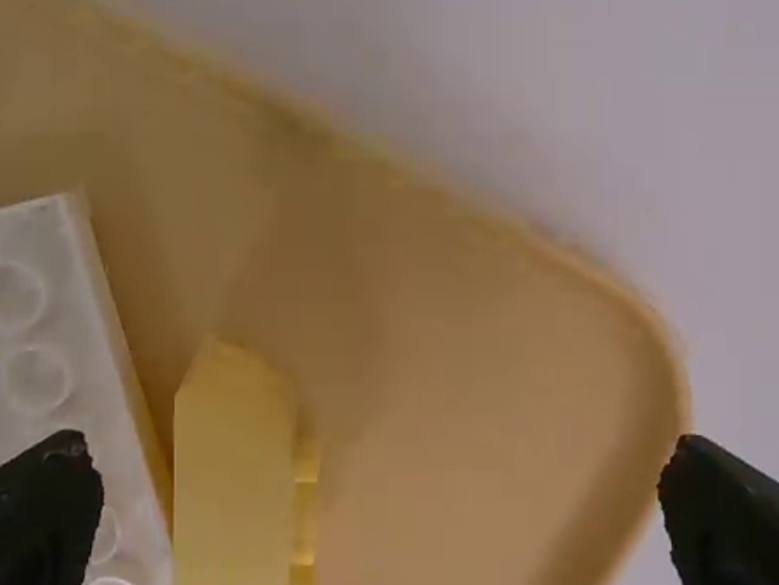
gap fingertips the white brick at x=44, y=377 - 7 cm
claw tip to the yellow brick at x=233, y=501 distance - 3 cm
